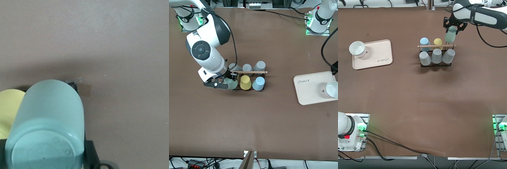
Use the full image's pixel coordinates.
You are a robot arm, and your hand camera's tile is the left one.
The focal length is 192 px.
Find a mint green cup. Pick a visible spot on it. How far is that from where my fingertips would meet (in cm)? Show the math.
Where the fingertips would meet: at (47, 149), depth ≈ 16.4 cm
Mint green cup: at (45, 134), depth ≈ 12.9 cm
Forward = object depth − fingertip depth = 12.9 − 16.4 = -3.5 cm
Right of the fingertips ≈ 0.1 cm
Down from the fingertips ≈ -2.3 cm
Distance = √(forward² + right² + down²) = √((-3.5)² + 0.1² + (-2.3)²) = 4.2 cm
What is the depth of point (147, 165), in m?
0.388
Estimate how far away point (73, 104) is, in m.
0.169
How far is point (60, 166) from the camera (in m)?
0.132
